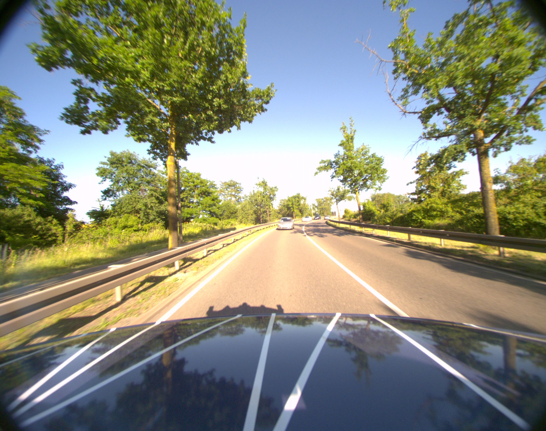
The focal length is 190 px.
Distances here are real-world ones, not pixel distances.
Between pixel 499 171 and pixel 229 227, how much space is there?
27647 mm

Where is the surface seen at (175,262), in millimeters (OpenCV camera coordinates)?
(-2481, 1137, 4827)

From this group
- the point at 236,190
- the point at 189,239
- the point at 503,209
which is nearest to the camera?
the point at 503,209

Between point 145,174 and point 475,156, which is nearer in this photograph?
point 475,156

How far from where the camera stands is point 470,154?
7.02 metres

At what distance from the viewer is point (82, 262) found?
8103 millimetres

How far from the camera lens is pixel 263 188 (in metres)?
30.6

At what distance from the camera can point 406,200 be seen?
59.3ft

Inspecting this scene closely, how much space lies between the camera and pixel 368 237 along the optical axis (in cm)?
1256

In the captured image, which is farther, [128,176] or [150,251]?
[128,176]

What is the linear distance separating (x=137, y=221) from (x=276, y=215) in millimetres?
46605

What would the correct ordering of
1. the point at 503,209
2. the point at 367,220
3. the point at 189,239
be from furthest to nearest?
the point at 367,220
the point at 189,239
the point at 503,209

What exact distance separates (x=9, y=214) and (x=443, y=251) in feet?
69.1

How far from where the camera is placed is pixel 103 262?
8138 millimetres

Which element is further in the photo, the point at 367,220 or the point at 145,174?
the point at 367,220

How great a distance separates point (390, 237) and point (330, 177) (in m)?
11.2

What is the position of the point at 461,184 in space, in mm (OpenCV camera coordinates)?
(13917, -2452, 14252)

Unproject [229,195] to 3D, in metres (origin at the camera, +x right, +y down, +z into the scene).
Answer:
(-12.65, -6.25, 54.32)

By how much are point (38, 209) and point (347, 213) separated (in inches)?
1940

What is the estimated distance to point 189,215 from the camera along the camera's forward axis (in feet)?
97.6

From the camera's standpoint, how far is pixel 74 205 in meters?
19.3

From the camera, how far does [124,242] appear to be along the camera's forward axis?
46.5 ft

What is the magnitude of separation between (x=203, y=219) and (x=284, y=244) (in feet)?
77.8
